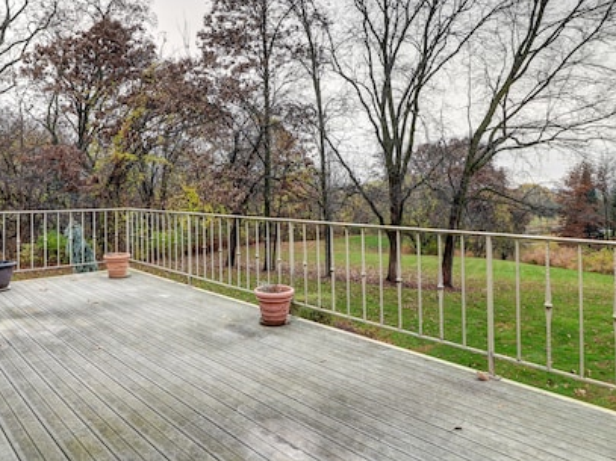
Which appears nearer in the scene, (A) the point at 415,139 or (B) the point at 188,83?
(B) the point at 188,83

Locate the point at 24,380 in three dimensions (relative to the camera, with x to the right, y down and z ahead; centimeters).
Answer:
(-180, 94, 282)

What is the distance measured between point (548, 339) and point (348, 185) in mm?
7699

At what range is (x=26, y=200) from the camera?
9.32 m

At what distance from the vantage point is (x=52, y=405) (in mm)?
2491

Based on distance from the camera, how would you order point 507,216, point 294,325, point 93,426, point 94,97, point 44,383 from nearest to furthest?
1. point 93,426
2. point 44,383
3. point 294,325
4. point 94,97
5. point 507,216

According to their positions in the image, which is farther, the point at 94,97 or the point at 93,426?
the point at 94,97

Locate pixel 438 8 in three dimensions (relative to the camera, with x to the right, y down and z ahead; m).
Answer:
(2.47, -4.28, 8.44)

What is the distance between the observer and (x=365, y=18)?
347 inches

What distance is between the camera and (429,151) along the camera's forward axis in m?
9.78

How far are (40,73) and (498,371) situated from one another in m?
10.2

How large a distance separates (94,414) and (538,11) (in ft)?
31.0

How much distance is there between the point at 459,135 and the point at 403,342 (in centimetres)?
495

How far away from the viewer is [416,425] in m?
2.38

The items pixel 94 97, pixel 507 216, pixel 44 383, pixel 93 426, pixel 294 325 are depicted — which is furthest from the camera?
pixel 507 216

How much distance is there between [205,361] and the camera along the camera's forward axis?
3.19 meters

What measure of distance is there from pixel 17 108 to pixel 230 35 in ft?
18.8

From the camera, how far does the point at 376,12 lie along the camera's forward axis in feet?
29.0

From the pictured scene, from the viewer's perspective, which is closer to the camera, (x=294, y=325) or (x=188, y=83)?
(x=294, y=325)

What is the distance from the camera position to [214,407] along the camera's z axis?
2.52m

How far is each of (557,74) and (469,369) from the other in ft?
24.3

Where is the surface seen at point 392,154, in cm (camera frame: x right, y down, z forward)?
(176, -163, 951)

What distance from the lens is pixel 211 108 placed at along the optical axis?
818cm
